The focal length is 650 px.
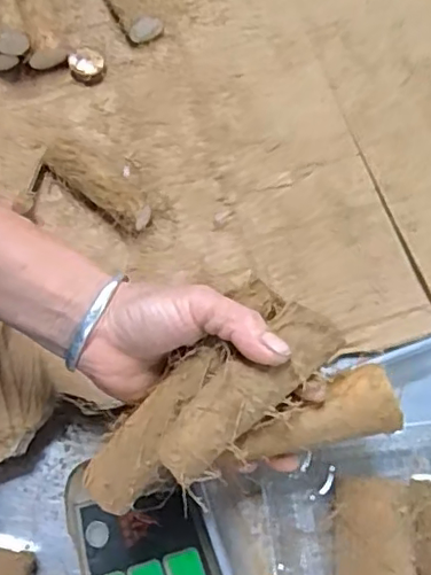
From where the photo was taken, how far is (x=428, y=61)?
646 millimetres

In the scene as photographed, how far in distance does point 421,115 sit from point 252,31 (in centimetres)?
18.4

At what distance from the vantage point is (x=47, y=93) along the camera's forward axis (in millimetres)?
602

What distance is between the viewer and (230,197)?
58.8cm

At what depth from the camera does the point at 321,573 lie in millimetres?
416

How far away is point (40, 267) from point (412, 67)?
46.5cm

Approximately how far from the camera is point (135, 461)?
0.354 m

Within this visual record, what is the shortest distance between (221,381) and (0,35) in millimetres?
401

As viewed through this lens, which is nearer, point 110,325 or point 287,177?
point 110,325

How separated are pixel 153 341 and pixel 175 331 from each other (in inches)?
0.54

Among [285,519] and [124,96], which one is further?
[124,96]

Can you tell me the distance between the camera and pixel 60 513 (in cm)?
50.7

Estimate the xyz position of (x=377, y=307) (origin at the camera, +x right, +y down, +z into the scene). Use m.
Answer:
(0.140, 0.015, 0.577)

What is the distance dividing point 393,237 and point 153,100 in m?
0.259

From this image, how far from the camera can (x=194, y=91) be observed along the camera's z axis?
61.4cm

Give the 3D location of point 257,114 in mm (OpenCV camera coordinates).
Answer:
(39, -166, 606)

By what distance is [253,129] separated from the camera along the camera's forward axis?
602 millimetres

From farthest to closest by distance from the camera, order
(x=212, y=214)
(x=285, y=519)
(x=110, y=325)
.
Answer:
(x=212, y=214) > (x=285, y=519) > (x=110, y=325)

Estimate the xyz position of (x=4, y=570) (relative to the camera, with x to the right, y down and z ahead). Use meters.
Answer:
(-0.147, 0.193, 0.452)

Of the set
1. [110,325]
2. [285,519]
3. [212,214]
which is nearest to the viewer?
[110,325]

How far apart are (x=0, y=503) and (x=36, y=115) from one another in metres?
0.341

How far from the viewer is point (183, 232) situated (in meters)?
0.577

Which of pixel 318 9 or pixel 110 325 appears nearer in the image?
pixel 110 325
